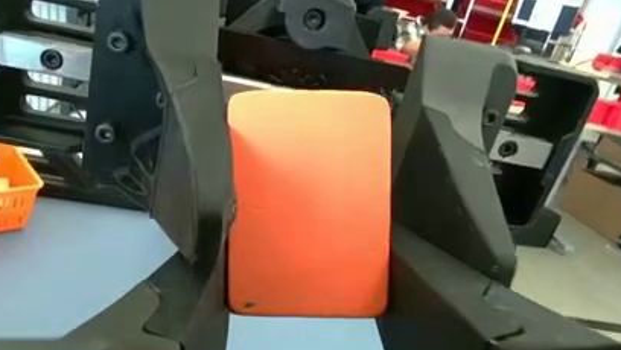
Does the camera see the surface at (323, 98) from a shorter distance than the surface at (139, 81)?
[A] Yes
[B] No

A

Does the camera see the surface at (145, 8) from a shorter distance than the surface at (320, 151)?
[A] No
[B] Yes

A

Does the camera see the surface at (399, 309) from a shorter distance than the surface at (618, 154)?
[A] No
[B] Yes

B

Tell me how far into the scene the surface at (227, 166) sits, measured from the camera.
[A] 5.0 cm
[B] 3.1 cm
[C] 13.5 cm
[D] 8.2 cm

D

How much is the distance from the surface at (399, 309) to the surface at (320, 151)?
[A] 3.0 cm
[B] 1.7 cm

A

